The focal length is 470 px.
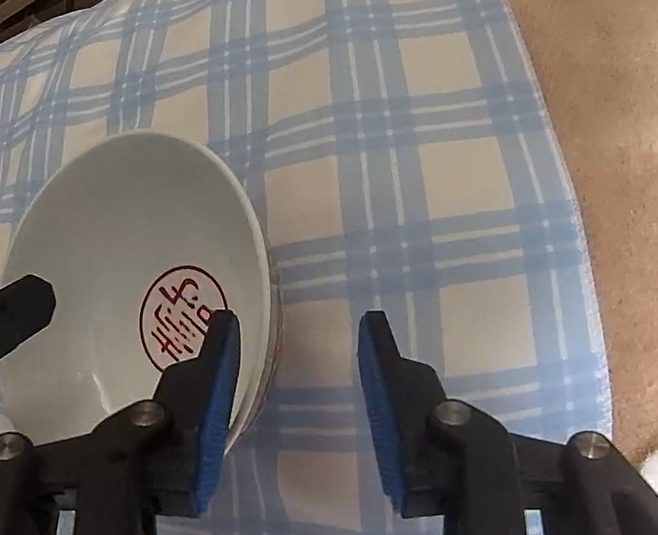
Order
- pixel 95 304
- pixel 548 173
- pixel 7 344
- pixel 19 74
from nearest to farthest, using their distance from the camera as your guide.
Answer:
pixel 7 344 < pixel 548 173 < pixel 95 304 < pixel 19 74

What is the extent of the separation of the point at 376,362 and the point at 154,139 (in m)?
0.09

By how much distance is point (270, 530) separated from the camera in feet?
0.48

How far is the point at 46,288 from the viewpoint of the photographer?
5.53 inches

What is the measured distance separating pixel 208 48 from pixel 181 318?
126 mm

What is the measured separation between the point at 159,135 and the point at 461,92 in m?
0.11

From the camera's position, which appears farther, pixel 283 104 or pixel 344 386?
pixel 283 104

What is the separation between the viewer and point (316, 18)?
18.6 cm

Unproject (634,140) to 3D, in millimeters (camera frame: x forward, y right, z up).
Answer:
(143, 115, 42)

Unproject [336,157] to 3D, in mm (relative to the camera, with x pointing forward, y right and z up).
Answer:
(166, 3, 40)

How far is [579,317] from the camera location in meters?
0.14

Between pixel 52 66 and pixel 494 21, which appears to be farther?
pixel 52 66

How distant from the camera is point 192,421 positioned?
3.14 inches

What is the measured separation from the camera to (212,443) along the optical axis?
0.266ft

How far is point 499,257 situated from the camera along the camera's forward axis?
0.14 metres

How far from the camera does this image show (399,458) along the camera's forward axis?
0.251ft

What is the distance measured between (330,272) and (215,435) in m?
0.08

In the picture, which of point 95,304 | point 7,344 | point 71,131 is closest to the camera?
point 7,344

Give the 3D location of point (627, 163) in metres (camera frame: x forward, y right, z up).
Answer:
(0.142, 0.109, 0.033)

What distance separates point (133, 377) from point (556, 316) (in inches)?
5.98

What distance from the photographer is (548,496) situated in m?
0.07

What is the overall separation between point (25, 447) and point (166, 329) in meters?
0.10

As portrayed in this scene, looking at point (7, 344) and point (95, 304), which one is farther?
point (95, 304)
